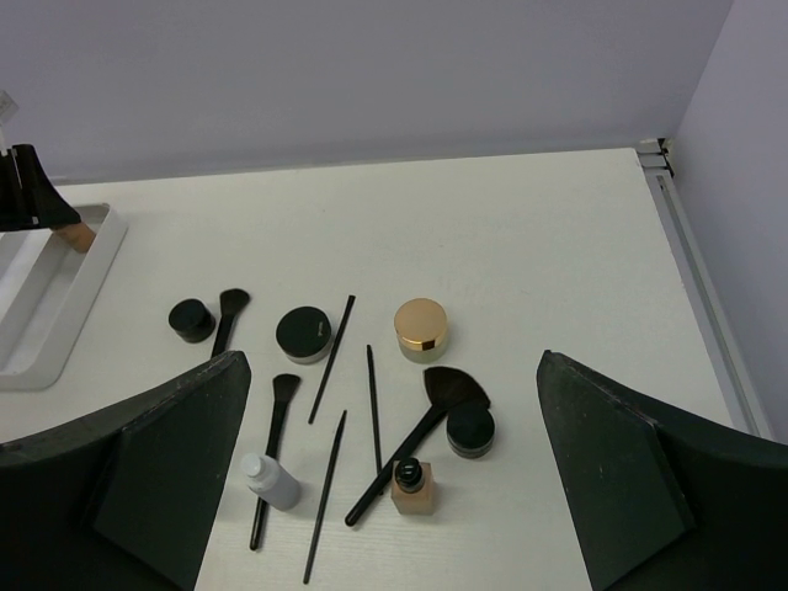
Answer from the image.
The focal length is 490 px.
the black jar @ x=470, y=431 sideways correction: Right: 7.4 cm
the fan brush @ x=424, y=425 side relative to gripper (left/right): Right
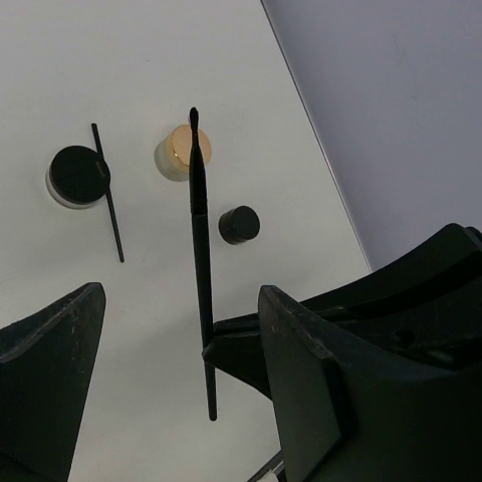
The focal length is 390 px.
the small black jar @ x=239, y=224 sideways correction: Right: 5.8 cm
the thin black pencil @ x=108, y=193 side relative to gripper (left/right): Left
